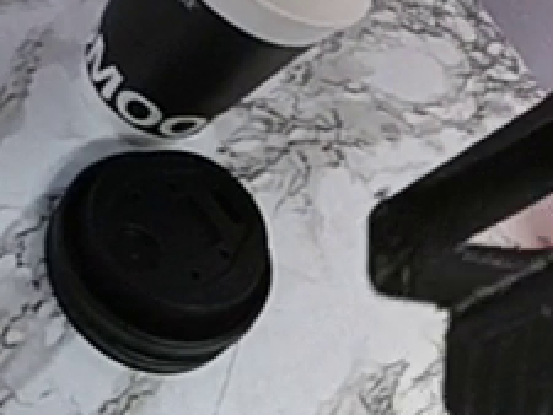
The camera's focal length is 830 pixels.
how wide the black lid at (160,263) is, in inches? 3.3 inches
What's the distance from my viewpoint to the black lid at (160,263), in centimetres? 29.7 centimetres
